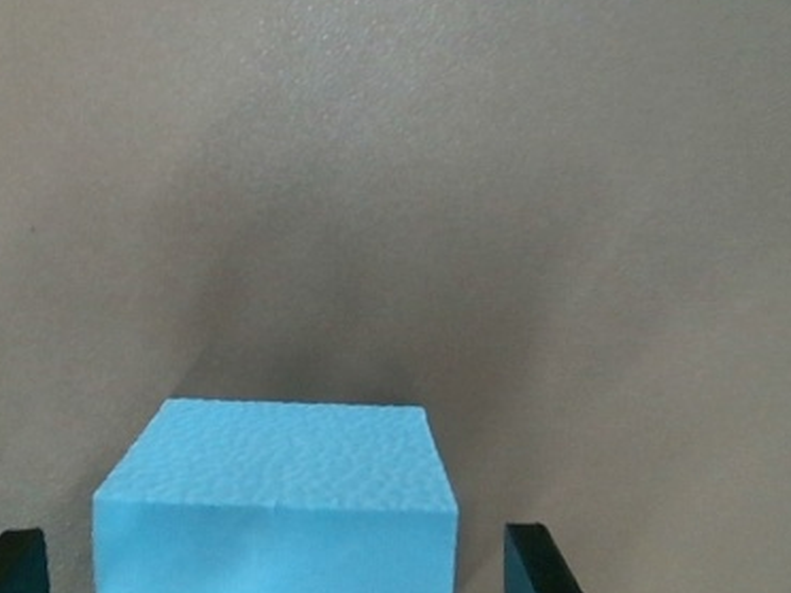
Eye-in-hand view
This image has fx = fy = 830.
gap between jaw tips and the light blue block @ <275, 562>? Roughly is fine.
approximately 3 cm
